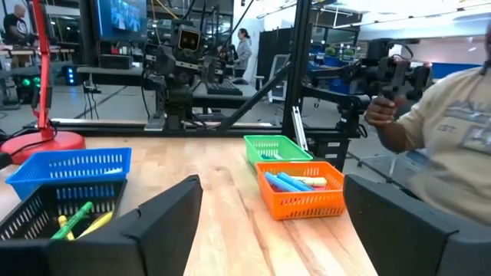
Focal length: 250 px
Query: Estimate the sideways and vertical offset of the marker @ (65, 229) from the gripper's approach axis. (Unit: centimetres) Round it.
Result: It's 24 centimetres left and 16 centimetres down.
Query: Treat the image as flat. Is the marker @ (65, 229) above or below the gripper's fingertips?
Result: In the image, the marker @ (65, 229) is below the gripper's fingertips.
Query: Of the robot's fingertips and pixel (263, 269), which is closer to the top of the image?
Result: The robot's fingertips are nearer the top of the image than pixel (263, 269).
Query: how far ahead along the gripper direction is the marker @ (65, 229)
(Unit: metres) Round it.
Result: 0.16 metres more.
